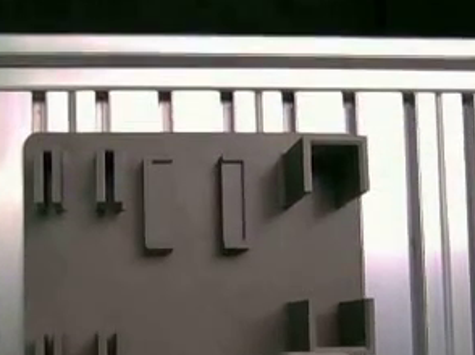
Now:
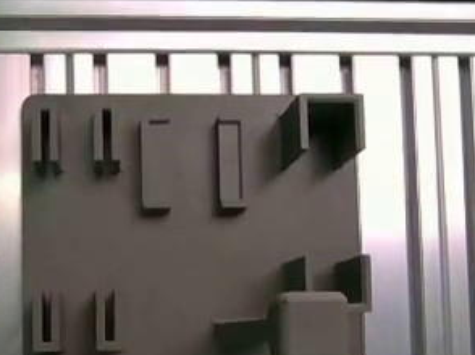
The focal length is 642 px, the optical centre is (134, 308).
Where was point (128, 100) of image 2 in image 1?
[131, 139]
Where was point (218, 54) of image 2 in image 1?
[221, 90]
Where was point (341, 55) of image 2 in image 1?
[344, 92]
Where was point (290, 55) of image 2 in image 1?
[292, 92]
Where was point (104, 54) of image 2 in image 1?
[106, 90]
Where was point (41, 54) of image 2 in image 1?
[43, 91]
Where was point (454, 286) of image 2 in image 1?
[458, 324]
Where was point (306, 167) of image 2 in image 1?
[308, 205]
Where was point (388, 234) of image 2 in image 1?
[391, 273]
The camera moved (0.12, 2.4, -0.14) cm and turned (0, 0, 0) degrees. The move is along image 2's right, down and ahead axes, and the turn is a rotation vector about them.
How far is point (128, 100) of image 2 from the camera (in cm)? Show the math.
Same point in image 1: (131, 139)
Lens distortion: small
Without the rotation = (131, 139) rotated by (0, 0, 0) degrees = (131, 139)
Disparity in y = 139 − 100 = 39 px
Pixels from centre = 139 − 308 = -169 px
Depth = (focal length × move down − pixels from centre × move ahead) ÷ disparity = (642 × 2.4 − (-169) × (-0.14)) ÷ 39 = (1540.8 − 23.66) ÷ 39 = 1517.14 ÷ 39 = 38.9 cm
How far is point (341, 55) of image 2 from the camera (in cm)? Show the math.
Same point in image 1: (344, 92)
Lens distortion: small
Without the rotation = (344, 92) rotated by (0, 0, 0) degrees = (344, 92)
Disparity in y = 92 − 55 = 37 px
Pixels from centre = 92 − 308 = -216 px
Depth = (focal length × move down − pixels from centre × move ahead) ÷ disparity = (642 × 2.4 − (-216) × (-0.14)) ÷ 37 = (1540.8 − 30.24) ÷ 37 = 1510.56 ÷ 37 = 40.8 cm
